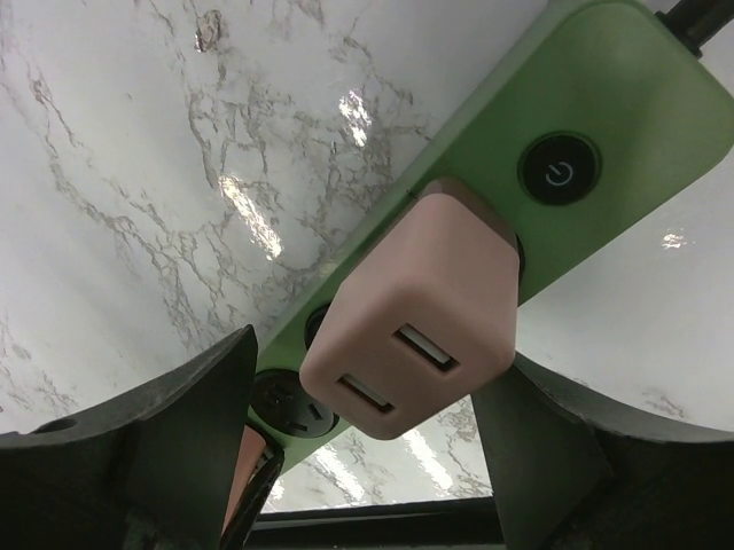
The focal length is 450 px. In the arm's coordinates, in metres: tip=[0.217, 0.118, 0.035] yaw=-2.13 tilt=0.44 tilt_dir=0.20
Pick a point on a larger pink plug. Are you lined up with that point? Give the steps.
Larger pink plug: pixel (413, 309)
Spot straight below the gripper: (381, 294)
Offset right in the picture: about 0.026 m
Offset up in the picture: about 0.052 m (measured in the arm's xy plane; from this camera angle, the point appears below the landing spot)
Picture right, in the arm's axes = (cos(yaw), sin(yaw)) = (cos(-2.13), sin(-2.13)) = (-0.531, -0.848)
Picture up, in the arm's axes = (-sin(yaw), cos(yaw)) = (0.848, -0.531)
Move = offset right * picture right + offset up * picture up = 0.026 * (-0.531, -0.848) + 0.052 * (0.848, -0.531) = (0.030, -0.050) m
Goal = tip + move = (0.217, 0.118) + (0.030, -0.050) = (0.247, 0.068) m
Distance to move = sqrt(0.030^2 + (-0.050)^2) = 0.058 m
Lined up (within 0.02 m)? 0.058 >= 0.02, so no
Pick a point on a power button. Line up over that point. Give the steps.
Power button: pixel (557, 172)
Spot straight below the gripper: (381, 294)
Offset right in the picture: about 0.049 m
Offset up in the picture: about 0.063 m
Picture right, in the arm's axes = (cos(yaw), sin(yaw)) = (cos(-2.13), sin(-2.13)) = (-0.531, -0.848)
Picture up, in the arm's axes = (-sin(yaw), cos(yaw)) = (0.848, -0.531)
Move = offset right * picture right + offset up * picture up = 0.049 * (-0.531, -0.848) + 0.063 * (0.848, -0.531) = (0.027, -0.075) m
Goal = tip + move = (0.217, 0.118) + (0.027, -0.075) = (0.244, 0.043) m
Distance to move = sqrt(0.027^2 + (-0.075)^2) = 0.080 m
Lined up already (within 0.02 m)? 0.080 >= 0.02, so no
